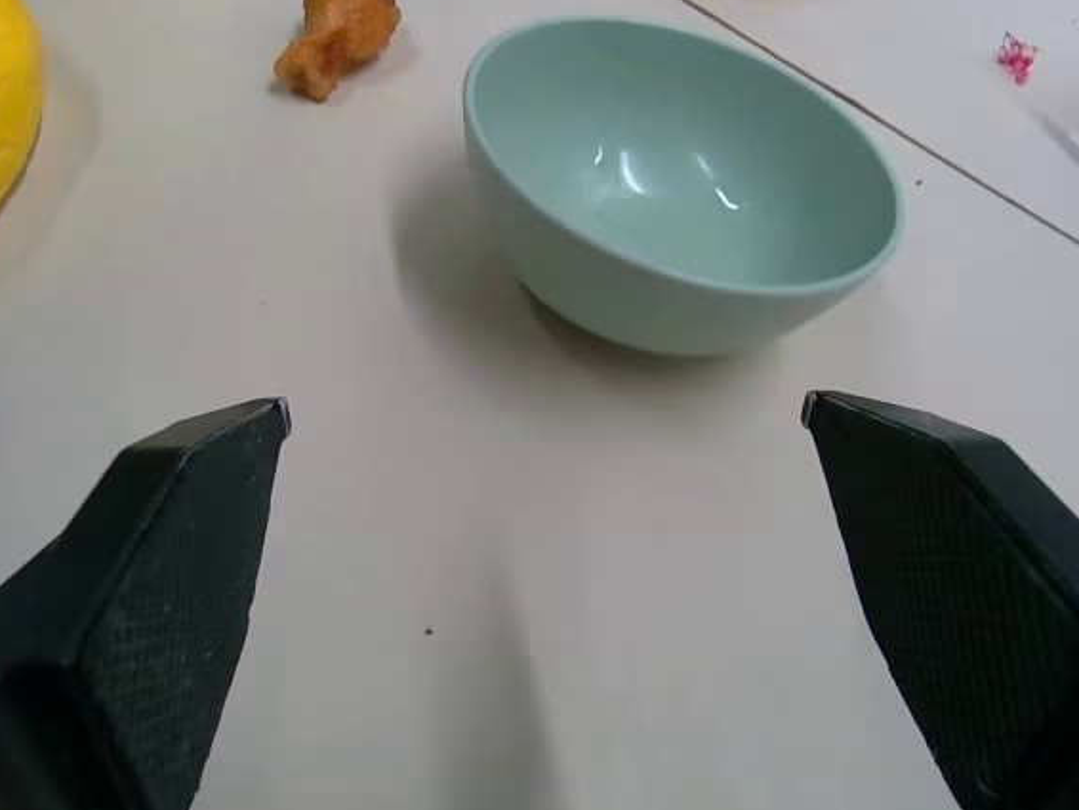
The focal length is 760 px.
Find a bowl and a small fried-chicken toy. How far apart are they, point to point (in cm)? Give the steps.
Bowl: pixel (685, 201), depth ≈ 27.4 cm
Small fried-chicken toy: pixel (349, 4), depth ≈ 29.0 cm
Offset across the image ≈ 15.0 cm
Depth offset = 29.0 - 27.4 = 1.6 cm
Distance = √(offset across the image² + depth offset²) = √(15.0² + 1.6²) = 15.1 cm
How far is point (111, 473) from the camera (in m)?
0.071
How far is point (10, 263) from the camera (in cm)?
22.5
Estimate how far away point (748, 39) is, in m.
0.411
